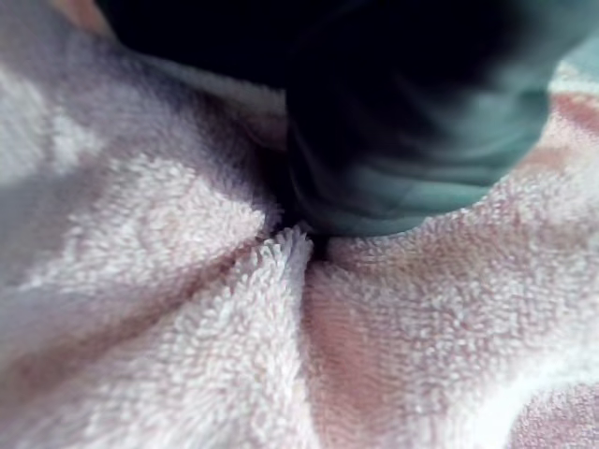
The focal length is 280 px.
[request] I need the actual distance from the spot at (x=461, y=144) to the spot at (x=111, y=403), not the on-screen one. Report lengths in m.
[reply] 0.10 metres
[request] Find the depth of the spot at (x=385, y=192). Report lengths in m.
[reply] 0.08 metres
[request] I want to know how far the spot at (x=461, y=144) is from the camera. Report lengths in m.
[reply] 0.07 metres
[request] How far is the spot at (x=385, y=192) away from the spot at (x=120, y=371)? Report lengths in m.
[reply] 0.08 metres
